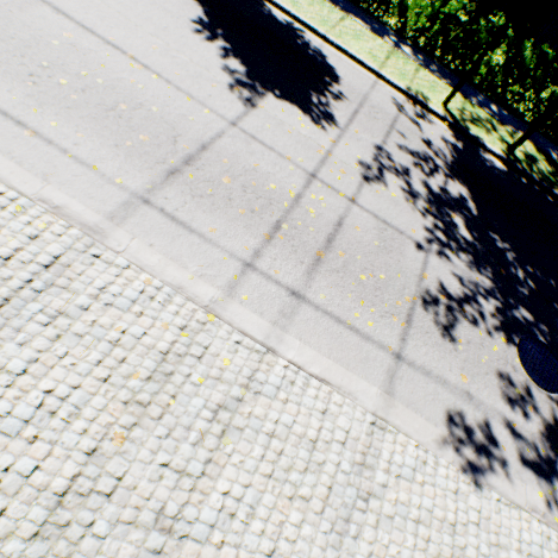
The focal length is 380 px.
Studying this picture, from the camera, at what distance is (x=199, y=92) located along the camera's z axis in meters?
7.54

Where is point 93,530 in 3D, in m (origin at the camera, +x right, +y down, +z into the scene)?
(-1.72, 2.35, 3.49)

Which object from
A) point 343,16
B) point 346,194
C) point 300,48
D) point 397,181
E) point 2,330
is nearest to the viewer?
point 2,330

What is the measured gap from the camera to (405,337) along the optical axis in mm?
6093

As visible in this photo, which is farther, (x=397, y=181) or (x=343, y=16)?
(x=343, y=16)

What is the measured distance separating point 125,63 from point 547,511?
10081 millimetres

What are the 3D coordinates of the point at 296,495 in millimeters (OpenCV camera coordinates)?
(209, 2464, 4204)

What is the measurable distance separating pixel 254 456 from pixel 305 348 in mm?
1631

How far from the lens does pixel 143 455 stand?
12.9ft

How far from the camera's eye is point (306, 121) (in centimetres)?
833

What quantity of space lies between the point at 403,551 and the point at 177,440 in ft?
9.63

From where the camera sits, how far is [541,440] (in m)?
5.95

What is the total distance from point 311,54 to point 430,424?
926 centimetres

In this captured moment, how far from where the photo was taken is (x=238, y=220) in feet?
20.1

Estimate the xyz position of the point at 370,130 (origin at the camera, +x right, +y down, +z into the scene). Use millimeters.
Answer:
(2188, -3500, 9133)

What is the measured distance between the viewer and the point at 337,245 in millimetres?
6656

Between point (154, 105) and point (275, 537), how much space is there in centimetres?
683

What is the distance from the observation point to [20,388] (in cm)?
388

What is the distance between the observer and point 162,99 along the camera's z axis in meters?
7.05

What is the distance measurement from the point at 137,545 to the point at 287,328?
2.98 metres

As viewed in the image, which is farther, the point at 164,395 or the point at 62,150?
the point at 62,150

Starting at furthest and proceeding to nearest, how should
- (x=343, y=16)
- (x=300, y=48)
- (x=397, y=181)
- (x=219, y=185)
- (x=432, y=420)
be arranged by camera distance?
(x=343, y=16) → (x=300, y=48) → (x=397, y=181) → (x=219, y=185) → (x=432, y=420)
